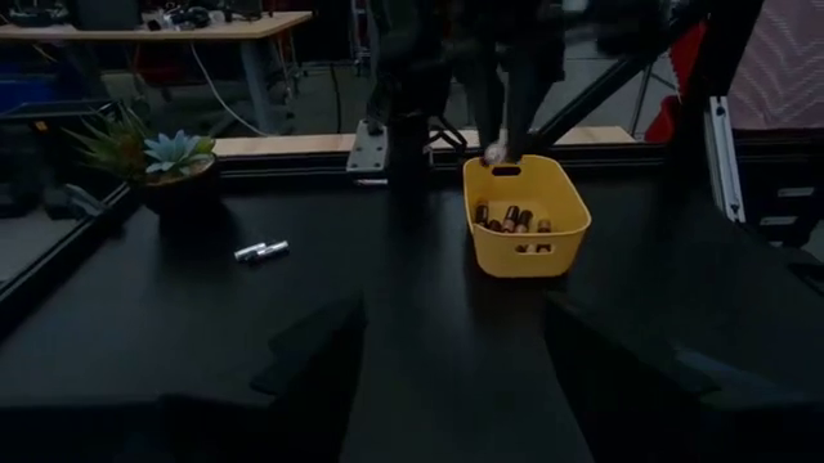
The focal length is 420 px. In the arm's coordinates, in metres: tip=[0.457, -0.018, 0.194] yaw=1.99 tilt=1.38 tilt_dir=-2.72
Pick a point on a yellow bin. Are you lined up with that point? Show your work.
Yellow bin: pixel (531, 185)
Where the gripper would land if it went straight down: below the image
Error right in the image ~ 0.119 m
Error up in the image ~ 0.352 m
Image right, in the arm's axes = (cos(yaw), sin(yaw)) = (cos(1.99), sin(1.99)) = (-0.407, 0.913)
Image up, in the arm's axes = (-sin(yaw), cos(yaw)) = (-0.913, -0.407)
Move = error right * image right + error up * image up = 0.119 * (-0.407, 0.913) + 0.352 * (-0.913, -0.407) = (-0.370, -0.035) m
New position = tip + move = (0.457, -0.018) + (-0.370, -0.035) = (0.087, -0.053) m
Length of the move = sqrt((-0.370)**2 + (-0.035)**2) = 0.372 m
Lined up (within 0.02 m)? 0.372 >= 0.02, so no
